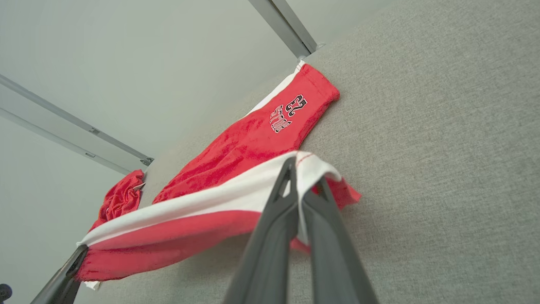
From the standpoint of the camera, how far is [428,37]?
259 mm

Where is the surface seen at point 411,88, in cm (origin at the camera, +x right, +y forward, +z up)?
(14.1, 24.0, 6.3)

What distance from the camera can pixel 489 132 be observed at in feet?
0.570

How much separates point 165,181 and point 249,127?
283 millimetres

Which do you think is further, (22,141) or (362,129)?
(22,141)

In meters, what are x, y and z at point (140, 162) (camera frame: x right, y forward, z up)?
(-0.658, 1.355, -0.051)

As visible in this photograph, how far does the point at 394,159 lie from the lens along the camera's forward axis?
0.215 m

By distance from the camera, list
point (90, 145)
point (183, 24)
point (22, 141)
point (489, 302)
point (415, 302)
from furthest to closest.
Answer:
point (90, 145), point (22, 141), point (183, 24), point (415, 302), point (489, 302)

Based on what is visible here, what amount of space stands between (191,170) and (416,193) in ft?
1.058

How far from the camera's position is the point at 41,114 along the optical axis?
1125mm

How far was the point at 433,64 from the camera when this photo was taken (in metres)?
0.237

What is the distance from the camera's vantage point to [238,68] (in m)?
0.833

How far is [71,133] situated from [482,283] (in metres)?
1.459

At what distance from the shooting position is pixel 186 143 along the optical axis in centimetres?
61.1

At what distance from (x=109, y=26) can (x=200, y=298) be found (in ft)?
2.738

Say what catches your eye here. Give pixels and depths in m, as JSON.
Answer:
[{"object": "grey rail", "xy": [271, 5], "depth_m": 0.661}]

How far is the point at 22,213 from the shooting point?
98.9 centimetres

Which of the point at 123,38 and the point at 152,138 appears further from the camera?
the point at 152,138
